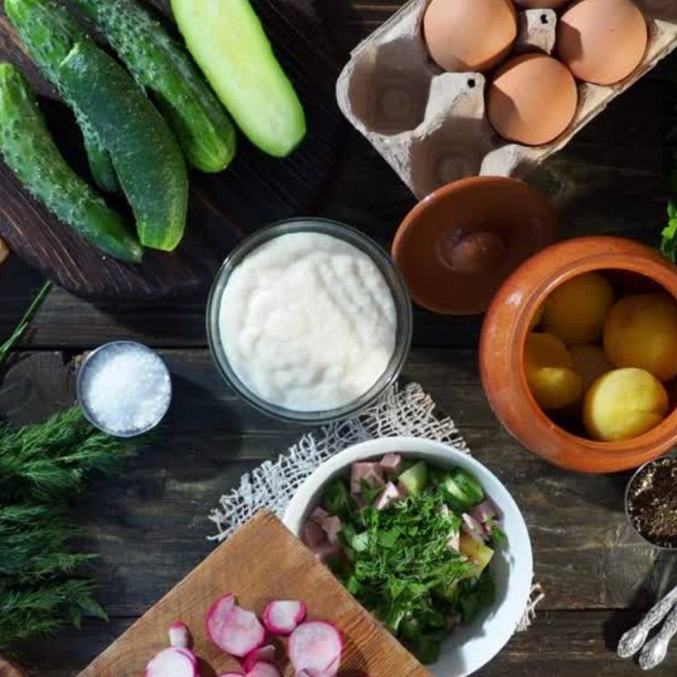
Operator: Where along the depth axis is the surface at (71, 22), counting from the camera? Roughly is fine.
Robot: approx. 75 centimetres
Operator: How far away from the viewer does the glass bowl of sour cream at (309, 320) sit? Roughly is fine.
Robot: approx. 75 centimetres
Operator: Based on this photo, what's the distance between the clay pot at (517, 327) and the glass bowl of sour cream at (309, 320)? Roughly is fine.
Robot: approx. 12 centimetres
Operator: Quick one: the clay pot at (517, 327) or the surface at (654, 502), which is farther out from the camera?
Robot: the surface at (654, 502)
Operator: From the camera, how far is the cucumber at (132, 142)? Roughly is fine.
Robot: approx. 74 centimetres
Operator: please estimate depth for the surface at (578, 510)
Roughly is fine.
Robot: approx. 82 centimetres
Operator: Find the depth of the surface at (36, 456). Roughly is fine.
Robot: approx. 78 centimetres
